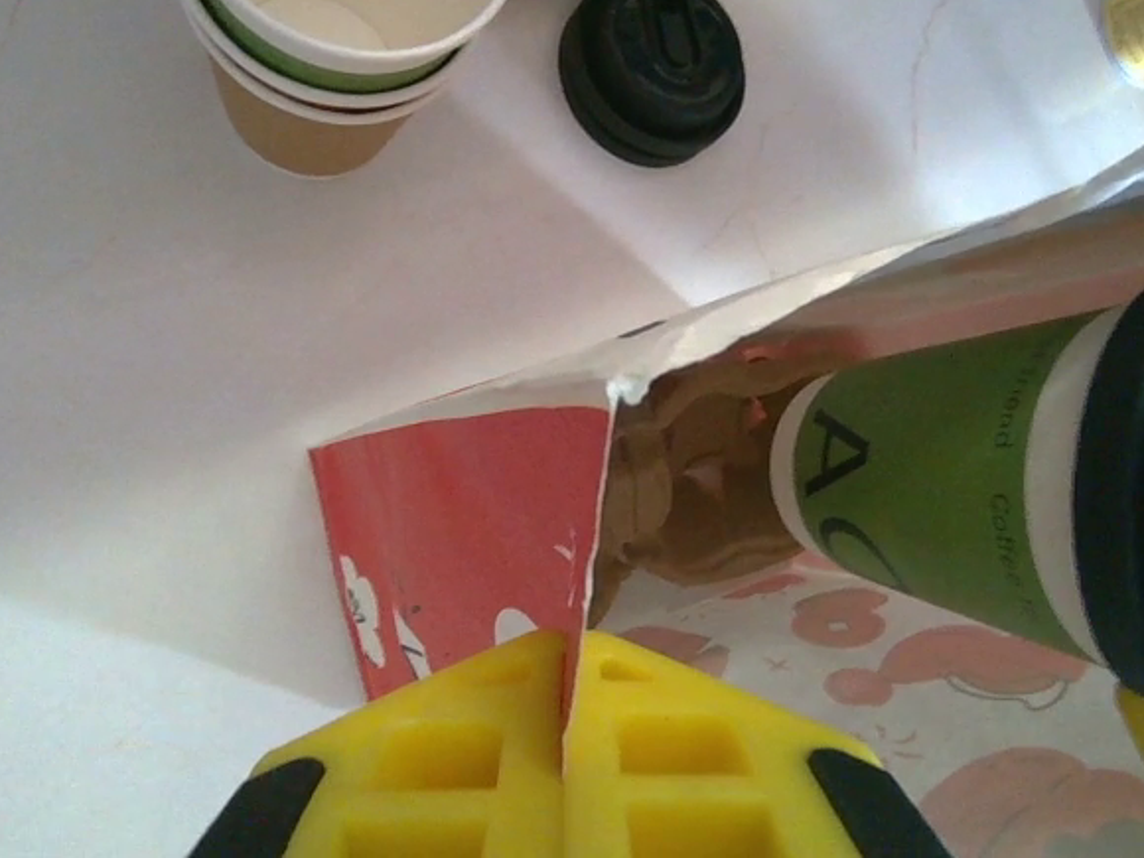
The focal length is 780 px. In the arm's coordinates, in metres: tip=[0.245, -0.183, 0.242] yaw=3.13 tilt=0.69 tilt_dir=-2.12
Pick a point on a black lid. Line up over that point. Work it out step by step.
Black lid: pixel (651, 68)
Going straight down, the gripper lands at: (345, 552)
Gap right in the image ~ 0.123 m
Gap up in the image ~ 0.203 m
Image right, in the arm's axes = (cos(yaw), sin(yaw)) = (cos(3.13), sin(3.13)) = (-1.000, 0.012)
Image up, in the arm's axes = (-sin(yaw), cos(yaw)) = (-0.012, -1.000)
Move = gap right * image right + gap up * image up = 0.123 * (-1.000, 0.012) + 0.203 * (-0.012, -1.000) = (-0.125, -0.202) m
Goal = tip + move = (0.245, -0.183) + (-0.125, -0.202) = (0.120, -0.385) m
Length of the move = sqrt((-0.125)**2 + (-0.202)**2) = 0.238 m
Already lined up (within 0.02 m)? 0.238 >= 0.02, so no
